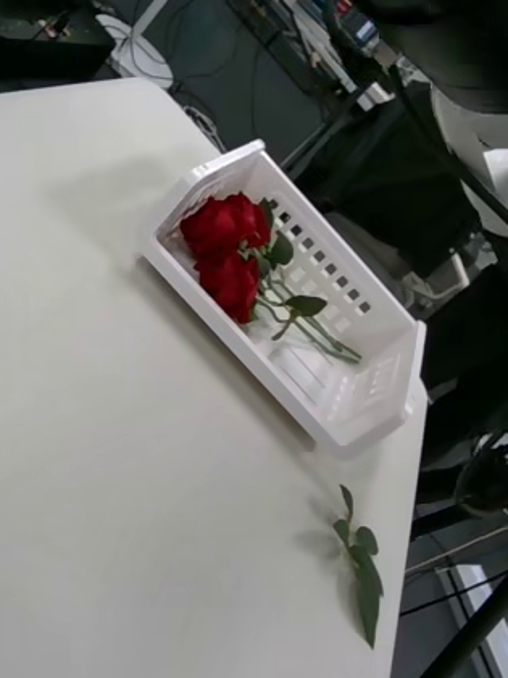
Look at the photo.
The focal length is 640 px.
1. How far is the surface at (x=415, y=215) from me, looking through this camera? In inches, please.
81.2 inches
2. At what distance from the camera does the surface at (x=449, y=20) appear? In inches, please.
7.4 inches
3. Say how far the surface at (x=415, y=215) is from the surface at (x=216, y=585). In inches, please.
68.2 inches
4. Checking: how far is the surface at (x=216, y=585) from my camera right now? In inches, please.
21.4 inches
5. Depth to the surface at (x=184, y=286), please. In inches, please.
27.3 inches
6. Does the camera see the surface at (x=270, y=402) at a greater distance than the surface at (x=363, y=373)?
No
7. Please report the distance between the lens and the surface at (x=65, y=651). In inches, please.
16.6 inches
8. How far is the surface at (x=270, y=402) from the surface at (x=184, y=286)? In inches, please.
6.7 inches
